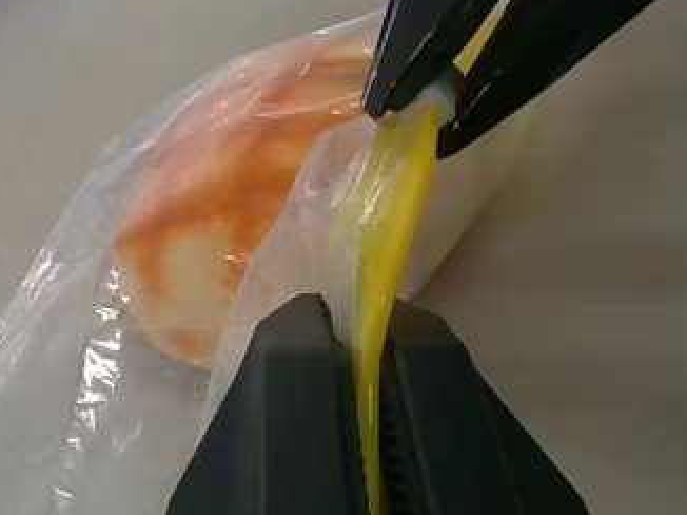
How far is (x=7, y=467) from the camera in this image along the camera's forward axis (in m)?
0.194

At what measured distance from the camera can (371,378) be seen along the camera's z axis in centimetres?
7.8

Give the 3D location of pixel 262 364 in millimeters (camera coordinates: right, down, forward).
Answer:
(-8, 10, 76)

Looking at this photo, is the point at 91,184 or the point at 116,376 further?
the point at 91,184

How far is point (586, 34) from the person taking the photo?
0.134 meters

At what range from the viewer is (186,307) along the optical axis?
7.13 inches

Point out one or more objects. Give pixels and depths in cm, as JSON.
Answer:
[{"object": "bag", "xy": [41, 461], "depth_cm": 19.0}]

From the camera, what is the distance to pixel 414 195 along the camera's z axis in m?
0.100

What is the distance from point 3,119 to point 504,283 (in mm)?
247

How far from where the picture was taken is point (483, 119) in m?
0.139

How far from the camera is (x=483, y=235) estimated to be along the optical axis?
192mm

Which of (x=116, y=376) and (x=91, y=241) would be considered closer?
(x=116, y=376)

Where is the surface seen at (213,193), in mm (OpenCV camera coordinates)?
(-29, -14, 184)

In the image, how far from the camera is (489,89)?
13.4 cm

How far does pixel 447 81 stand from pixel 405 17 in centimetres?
1.3

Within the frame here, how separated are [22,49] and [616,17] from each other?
1.046ft

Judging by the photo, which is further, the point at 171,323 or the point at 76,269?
the point at 76,269

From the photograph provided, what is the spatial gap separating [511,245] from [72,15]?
0.898ft
